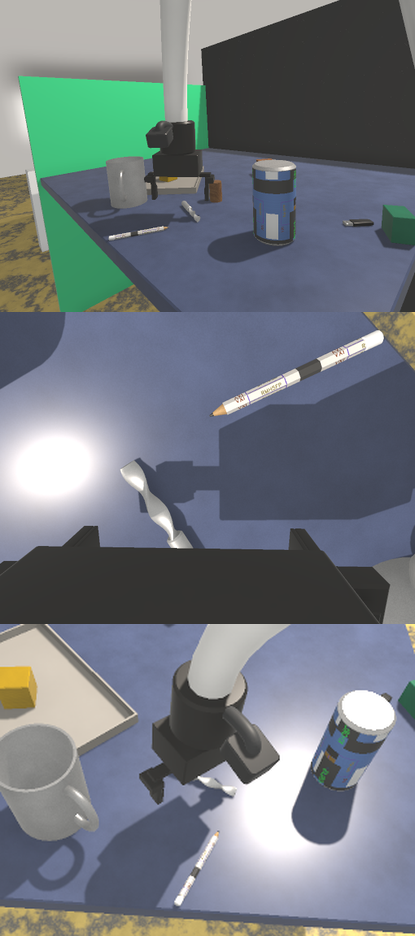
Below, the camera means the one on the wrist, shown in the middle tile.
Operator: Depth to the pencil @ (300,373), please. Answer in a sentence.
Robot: The camera depth at the pencil @ (300,373) is 0.141 meters.
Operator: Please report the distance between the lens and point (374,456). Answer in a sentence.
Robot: The camera depth at point (374,456) is 0.160 meters.
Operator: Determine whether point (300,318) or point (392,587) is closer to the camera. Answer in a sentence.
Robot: For point (300,318) versus point (392,587), closer to the camera is point (300,318).
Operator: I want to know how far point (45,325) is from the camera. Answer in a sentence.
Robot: The camera is separated from point (45,325) by 0.140 meters.
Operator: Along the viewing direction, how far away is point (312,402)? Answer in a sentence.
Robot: Point (312,402) has a depth from the camera of 0.152 meters.
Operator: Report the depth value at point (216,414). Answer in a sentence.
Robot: The camera depth at point (216,414) is 0.148 meters.
